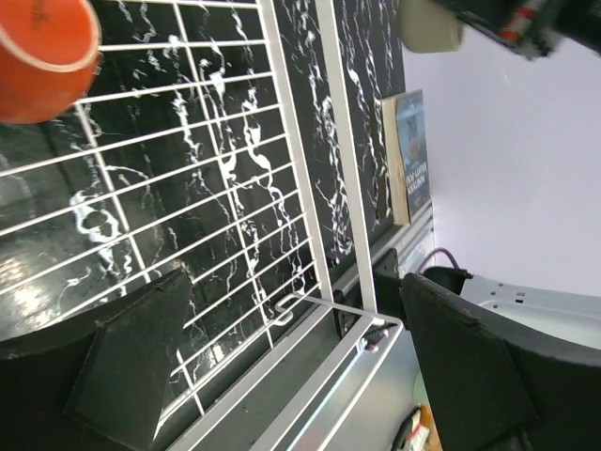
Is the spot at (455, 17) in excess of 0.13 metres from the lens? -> Yes.
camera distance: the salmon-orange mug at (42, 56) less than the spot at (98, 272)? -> Yes.
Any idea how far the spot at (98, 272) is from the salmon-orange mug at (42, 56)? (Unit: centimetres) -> About 15.9 centimetres.
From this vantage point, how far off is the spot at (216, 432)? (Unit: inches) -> About 13.9 inches.
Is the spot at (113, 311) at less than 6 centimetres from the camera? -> No.
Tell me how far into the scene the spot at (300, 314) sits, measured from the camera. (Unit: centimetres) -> About 44.5 centimetres.
